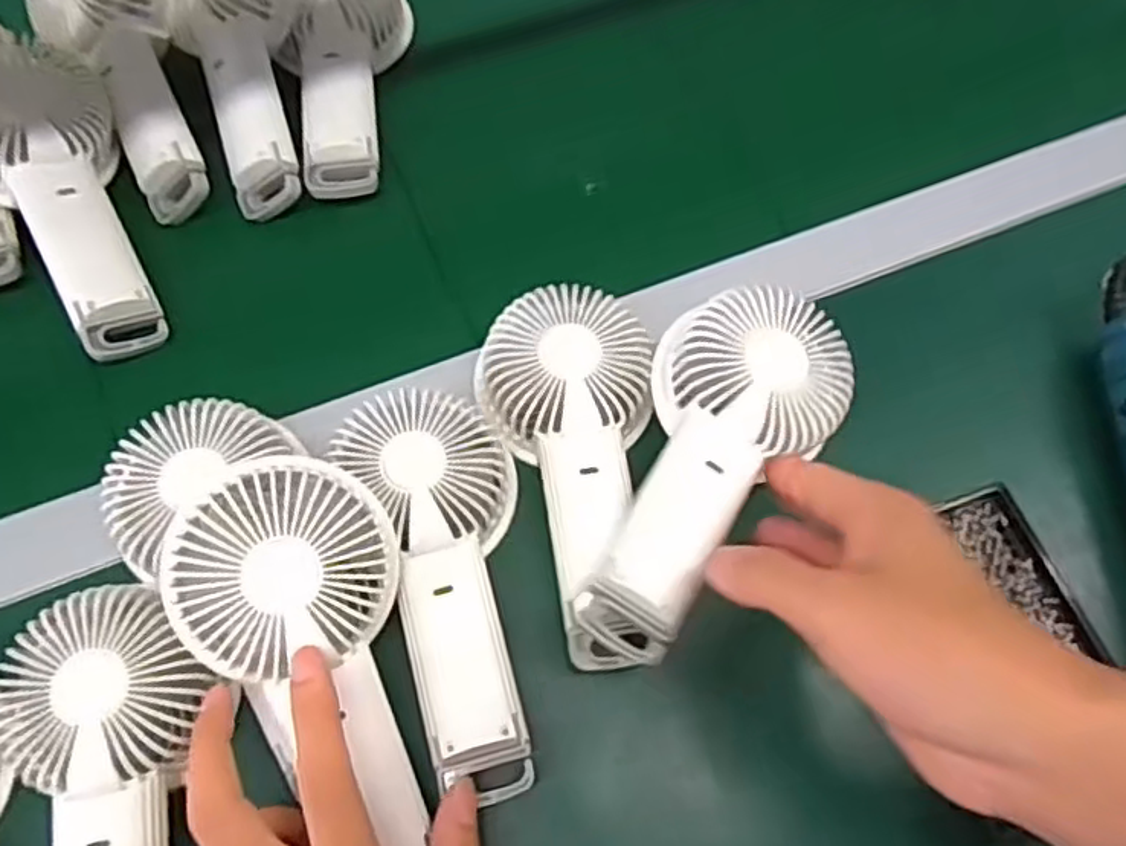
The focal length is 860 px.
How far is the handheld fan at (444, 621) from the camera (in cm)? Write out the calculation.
Opposite edges: (395, 390), (528, 789)
Real size ≈ 18.1 cm
Size in pixels = √((528 − 395)² + (789 − 390)²) = 421 px
Distance = focal length × real size / size in pixels = 860 × 18.1 / 421 = 37.0 cm
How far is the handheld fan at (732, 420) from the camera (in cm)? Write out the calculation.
Opposite edges: (816, 304), (575, 621)
Real size ≈ 17.4 cm
Size in pixels = √((816 − 575)² + (621 − 304)²) = 398 px
Distance = focal length × real size / size in pixels = 860 × 17.4 / 398 = 37.6 cm
